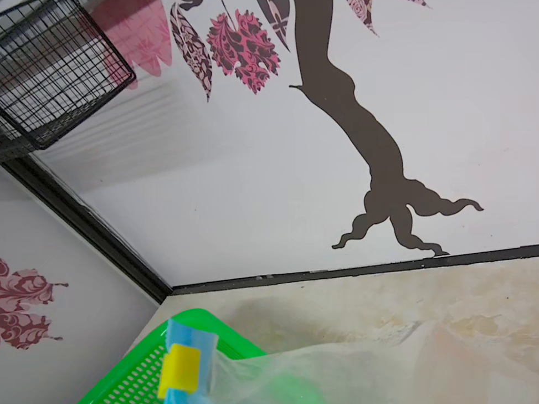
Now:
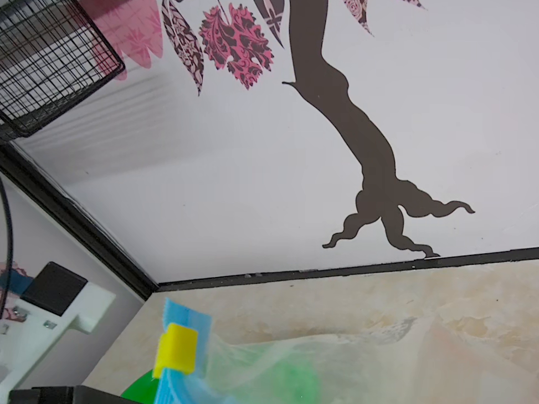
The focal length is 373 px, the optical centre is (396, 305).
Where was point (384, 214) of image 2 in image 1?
[392, 213]
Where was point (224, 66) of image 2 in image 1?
[232, 71]
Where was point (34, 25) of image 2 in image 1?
[48, 39]
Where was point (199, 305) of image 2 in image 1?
[212, 309]
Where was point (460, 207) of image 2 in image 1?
[469, 205]
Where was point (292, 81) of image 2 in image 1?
[299, 84]
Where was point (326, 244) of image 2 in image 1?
[335, 244]
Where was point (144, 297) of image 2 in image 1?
[159, 300]
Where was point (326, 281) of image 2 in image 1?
[336, 282]
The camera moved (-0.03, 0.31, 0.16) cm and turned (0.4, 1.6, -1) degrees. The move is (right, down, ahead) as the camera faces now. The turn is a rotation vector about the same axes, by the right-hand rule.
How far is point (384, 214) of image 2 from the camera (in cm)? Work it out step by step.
In image 1: (392, 213)
Lens distortion: small, but non-square pixels can throw off triangulation
Estimated depth ≈ 55.4 cm
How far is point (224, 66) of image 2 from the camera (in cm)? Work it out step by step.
In image 1: (232, 71)
Lens distortion: small, but non-square pixels can throw off triangulation
Estimated depth ≈ 45.4 cm
